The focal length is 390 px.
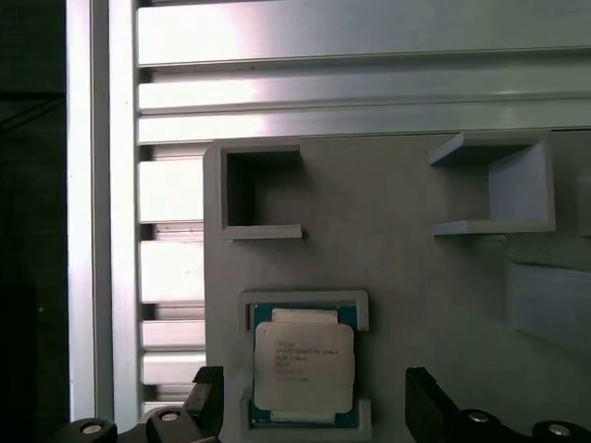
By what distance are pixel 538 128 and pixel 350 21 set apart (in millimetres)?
106

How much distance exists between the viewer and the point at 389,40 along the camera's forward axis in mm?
193

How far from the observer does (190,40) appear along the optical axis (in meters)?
0.197

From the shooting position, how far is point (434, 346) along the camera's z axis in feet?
0.593

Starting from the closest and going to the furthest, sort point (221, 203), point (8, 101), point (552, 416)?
point (221, 203)
point (552, 416)
point (8, 101)

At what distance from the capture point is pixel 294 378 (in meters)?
0.166

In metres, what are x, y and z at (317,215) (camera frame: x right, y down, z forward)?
(0.010, -0.003, 0.185)

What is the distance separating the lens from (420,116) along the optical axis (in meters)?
0.193

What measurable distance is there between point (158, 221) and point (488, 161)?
15.8 centimetres

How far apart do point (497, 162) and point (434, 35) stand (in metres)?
0.072

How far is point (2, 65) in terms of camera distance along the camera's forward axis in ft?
3.566

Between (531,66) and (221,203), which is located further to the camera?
(531,66)

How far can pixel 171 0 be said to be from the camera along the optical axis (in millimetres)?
200

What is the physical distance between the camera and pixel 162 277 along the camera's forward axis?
0.634ft

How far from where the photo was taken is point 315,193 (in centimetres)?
18.5

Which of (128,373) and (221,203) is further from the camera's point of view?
(128,373)

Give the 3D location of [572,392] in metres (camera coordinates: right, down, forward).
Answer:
(0.127, 0.079, 0.179)

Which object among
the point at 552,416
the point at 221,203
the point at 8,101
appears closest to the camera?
the point at 221,203

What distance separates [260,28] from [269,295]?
0.433 ft

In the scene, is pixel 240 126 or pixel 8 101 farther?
pixel 8 101

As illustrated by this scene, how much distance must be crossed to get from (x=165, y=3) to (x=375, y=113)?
12.3 centimetres

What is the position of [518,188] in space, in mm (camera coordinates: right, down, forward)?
(90, -14, 158)

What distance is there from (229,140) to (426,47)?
0.374 feet
